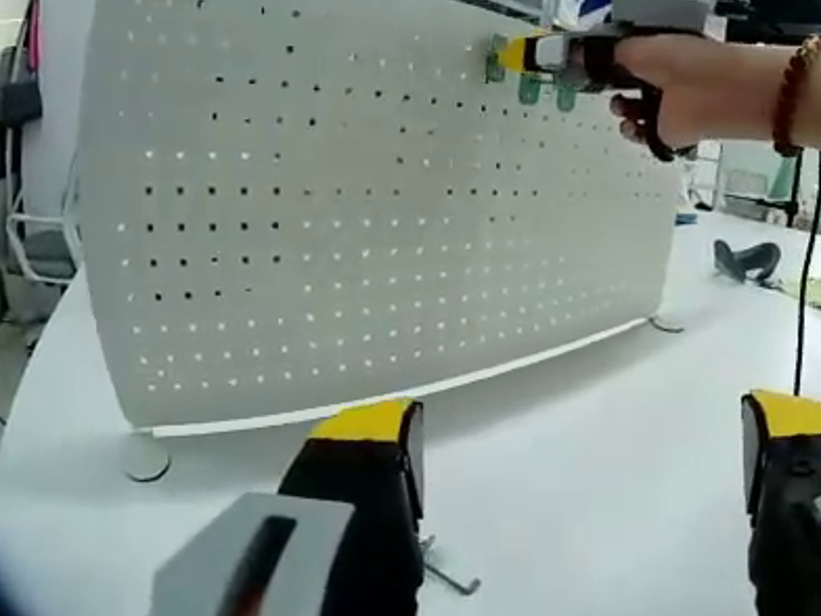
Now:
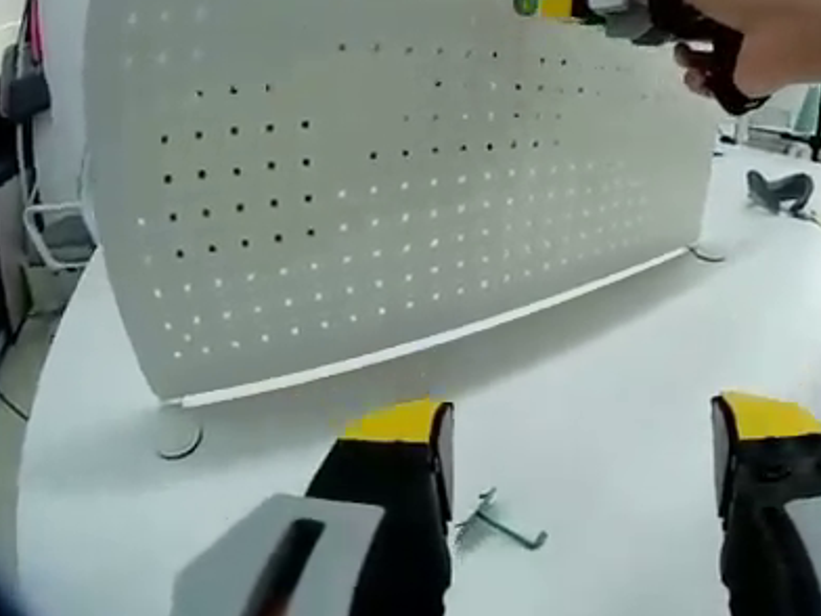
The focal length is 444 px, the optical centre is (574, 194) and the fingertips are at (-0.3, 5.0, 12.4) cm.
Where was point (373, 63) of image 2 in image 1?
[345, 108]
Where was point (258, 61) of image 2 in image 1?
[240, 125]
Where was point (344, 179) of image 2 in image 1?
[312, 240]
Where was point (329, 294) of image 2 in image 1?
[293, 348]
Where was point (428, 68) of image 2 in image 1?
[394, 113]
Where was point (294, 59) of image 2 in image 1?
[272, 120]
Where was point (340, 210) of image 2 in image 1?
[306, 270]
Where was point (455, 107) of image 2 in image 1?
[418, 153]
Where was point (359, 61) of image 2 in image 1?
[332, 108]
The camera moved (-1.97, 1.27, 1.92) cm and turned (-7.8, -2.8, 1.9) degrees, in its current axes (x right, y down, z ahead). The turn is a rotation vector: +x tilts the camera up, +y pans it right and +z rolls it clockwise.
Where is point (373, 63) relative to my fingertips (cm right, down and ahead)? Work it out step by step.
Match in image 1: (345, 108)
Lens distortion: too large to triangulate
Depth by eye ≈ 28.3 cm
Right of the camera ≈ -14.3 cm
Down from the camera ≈ -9.3 cm
From the fingertips = (right, down, depth) - fingertips = (-14.3, -9.3, 28.3) - (-0.3, 5.0, 12.4) = (-14.0, -14.3, 15.9) cm
Is that point where the fingertips would close? no
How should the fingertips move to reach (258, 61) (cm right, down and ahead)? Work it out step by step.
Match in image 1: (240, 125)
Lens distortion: too large to triangulate
Depth by eye ≈ 22.3 cm
Right of the camera ≈ -20.4 cm
Down from the camera ≈ -8.5 cm
From the fingertips = (right, down, depth) - fingertips = (-20.4, -8.5, 22.3) - (-0.3, 5.0, 12.4) = (-20.1, -13.5, 9.9) cm
Is that point where the fingertips would close? no
